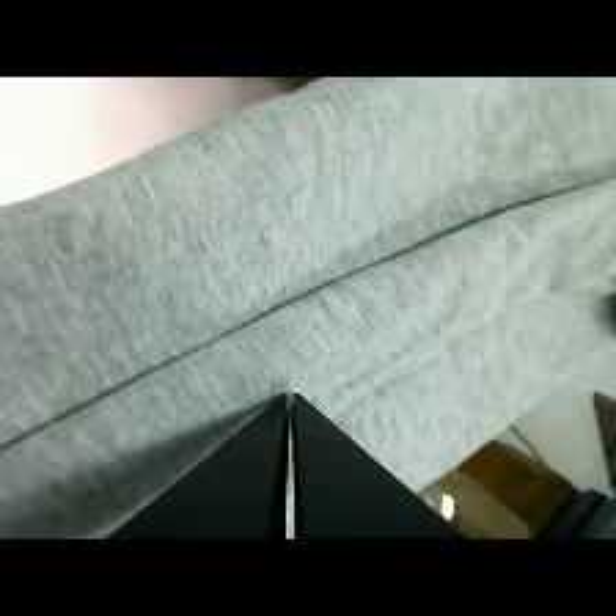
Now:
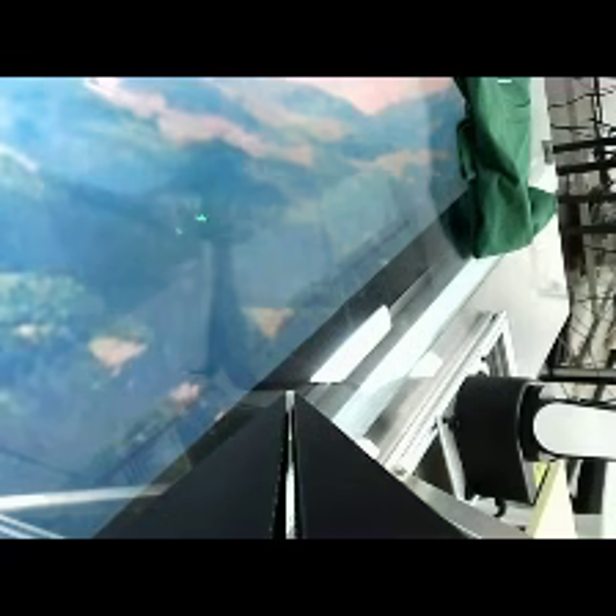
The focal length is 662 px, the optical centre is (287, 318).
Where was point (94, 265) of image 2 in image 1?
out of view
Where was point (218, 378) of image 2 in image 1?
out of view
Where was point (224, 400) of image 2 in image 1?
out of view
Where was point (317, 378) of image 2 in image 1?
out of view
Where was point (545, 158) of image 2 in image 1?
out of view
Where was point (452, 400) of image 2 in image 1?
out of view
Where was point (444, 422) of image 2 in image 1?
out of view
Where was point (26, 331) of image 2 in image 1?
out of view
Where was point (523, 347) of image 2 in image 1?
out of view
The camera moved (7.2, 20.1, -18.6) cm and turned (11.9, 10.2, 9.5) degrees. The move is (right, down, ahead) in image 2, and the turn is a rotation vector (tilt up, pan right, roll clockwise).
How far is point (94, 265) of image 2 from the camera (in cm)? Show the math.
In image 1: out of view, so can't triangulate
Depth ≈ 38.6 cm
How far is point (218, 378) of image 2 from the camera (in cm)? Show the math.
In image 1: out of view, so can't triangulate
Depth ≈ 47.3 cm
